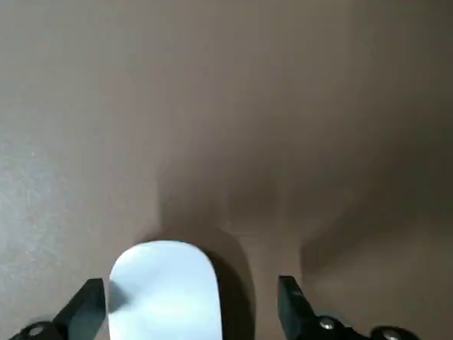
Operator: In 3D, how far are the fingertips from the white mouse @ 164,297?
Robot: Approx. 0.018 m.
